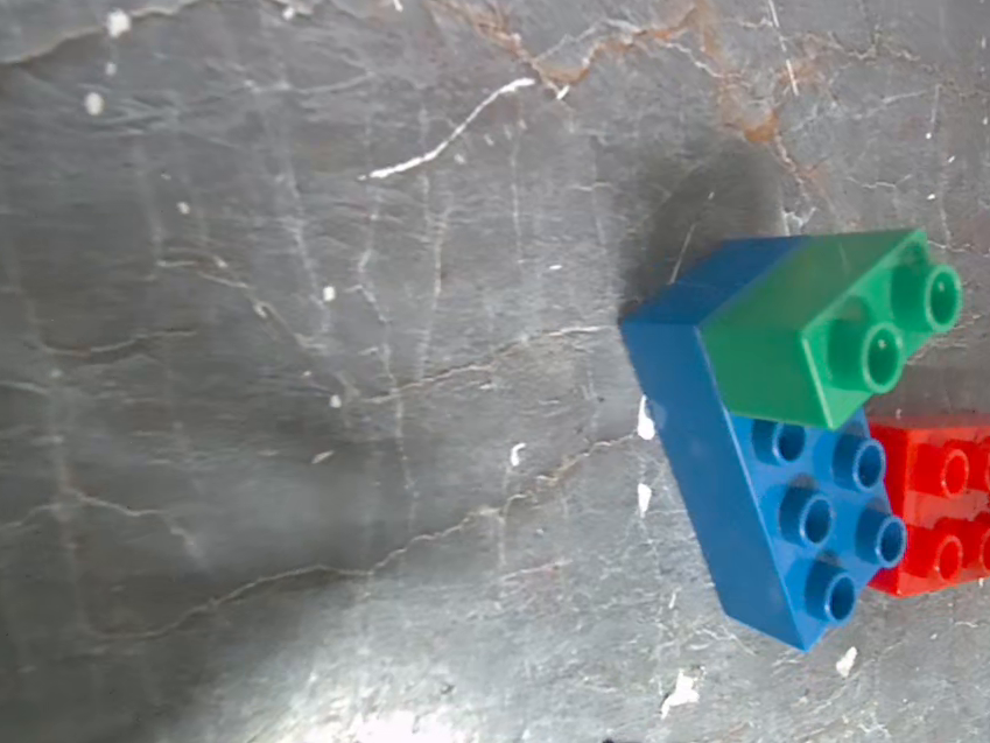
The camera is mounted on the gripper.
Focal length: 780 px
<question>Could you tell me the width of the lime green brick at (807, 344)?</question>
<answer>About 25 millimetres, judging by the image.</answer>
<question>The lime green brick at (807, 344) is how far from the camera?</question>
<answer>It's roughly 109 millimetres from the lens.</answer>
